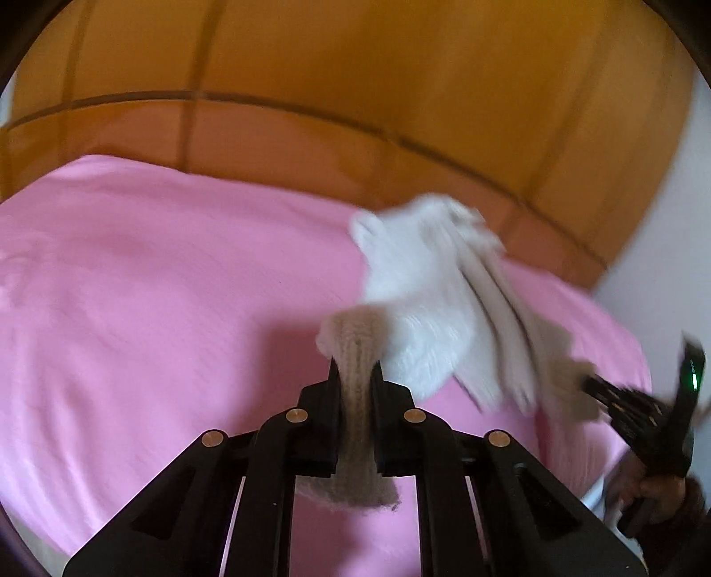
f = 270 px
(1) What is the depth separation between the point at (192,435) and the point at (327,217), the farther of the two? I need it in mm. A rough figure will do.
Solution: 296
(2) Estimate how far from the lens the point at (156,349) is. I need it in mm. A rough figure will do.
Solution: 186
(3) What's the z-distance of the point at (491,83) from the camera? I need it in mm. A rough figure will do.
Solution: 364
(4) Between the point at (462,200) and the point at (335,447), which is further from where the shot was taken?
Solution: point at (462,200)
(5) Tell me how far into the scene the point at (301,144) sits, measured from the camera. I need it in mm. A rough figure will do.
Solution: 442
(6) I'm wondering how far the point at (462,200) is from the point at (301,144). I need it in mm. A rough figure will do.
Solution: 367
